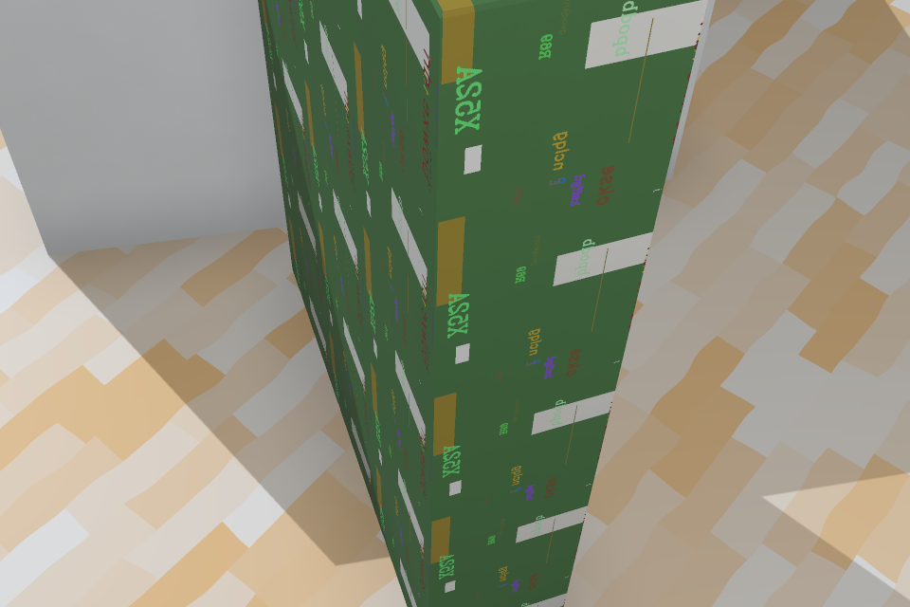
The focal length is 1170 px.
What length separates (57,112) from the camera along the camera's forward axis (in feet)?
1.557

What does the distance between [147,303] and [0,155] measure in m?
0.126

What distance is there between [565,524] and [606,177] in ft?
0.519

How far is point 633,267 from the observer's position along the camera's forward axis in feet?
0.892

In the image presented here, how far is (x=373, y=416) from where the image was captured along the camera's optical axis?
0.395 meters

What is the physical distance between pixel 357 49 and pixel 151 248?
11.81 inches

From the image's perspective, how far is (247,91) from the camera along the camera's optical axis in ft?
1.590

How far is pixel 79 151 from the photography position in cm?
49.3

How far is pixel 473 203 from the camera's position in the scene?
235 millimetres

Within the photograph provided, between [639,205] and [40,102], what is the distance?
0.304 m

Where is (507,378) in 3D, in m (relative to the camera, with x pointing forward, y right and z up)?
(0.290, 0.013, -0.019)

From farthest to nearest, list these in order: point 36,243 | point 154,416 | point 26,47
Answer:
point 36,243 → point 154,416 → point 26,47

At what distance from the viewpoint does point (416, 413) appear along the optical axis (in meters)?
0.313

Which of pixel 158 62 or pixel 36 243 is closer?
pixel 158 62

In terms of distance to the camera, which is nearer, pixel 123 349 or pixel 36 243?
pixel 123 349

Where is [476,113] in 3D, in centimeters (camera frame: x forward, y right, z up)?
(21.6, 0.4, 3.5)

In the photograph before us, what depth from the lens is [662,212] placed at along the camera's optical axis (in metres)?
0.564

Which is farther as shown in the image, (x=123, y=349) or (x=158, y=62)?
(x=123, y=349)

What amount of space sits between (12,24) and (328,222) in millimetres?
157

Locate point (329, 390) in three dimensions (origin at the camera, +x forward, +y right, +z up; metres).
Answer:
(0.495, -0.053, -0.037)

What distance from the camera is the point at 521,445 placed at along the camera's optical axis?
12.56 inches

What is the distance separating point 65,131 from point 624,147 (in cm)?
31.6

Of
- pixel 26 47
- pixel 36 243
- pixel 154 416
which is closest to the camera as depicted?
pixel 26 47
